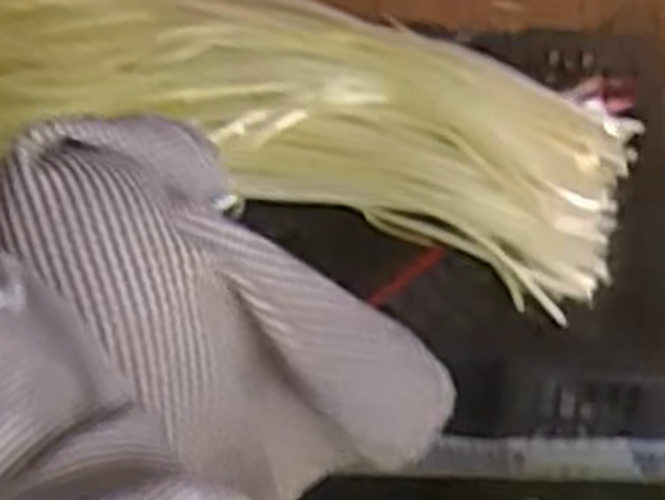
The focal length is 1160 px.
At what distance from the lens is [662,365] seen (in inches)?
23.90

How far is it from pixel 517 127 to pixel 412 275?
0.105 metres

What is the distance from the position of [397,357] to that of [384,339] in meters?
0.011

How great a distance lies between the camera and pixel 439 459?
687 millimetres

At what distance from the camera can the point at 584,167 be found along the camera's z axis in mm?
645

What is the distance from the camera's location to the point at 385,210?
660 millimetres

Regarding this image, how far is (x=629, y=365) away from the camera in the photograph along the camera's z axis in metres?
0.613

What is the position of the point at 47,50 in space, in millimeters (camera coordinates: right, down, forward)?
(-162, -113, 681)

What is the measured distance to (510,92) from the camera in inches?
25.53

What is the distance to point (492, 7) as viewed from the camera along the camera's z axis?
1160 mm

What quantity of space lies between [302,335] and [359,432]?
8.2 cm

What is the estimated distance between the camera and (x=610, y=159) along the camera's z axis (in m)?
0.683

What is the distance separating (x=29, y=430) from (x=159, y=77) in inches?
15.40

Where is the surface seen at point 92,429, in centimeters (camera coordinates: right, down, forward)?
(-6.5, 4.9, 31.3)

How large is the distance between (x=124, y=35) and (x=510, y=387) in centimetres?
29.5

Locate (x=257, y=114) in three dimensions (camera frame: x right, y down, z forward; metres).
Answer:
(-0.041, -0.075, 0.658)

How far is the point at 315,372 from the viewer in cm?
45.8
